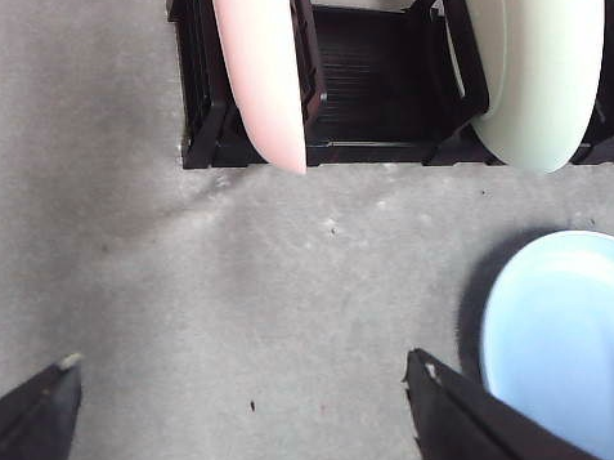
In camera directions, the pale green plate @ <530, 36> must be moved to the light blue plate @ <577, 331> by 3.6in right, 6.3in down and 4.8in forward.
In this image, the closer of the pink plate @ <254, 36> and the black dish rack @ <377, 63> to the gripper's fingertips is the pink plate.
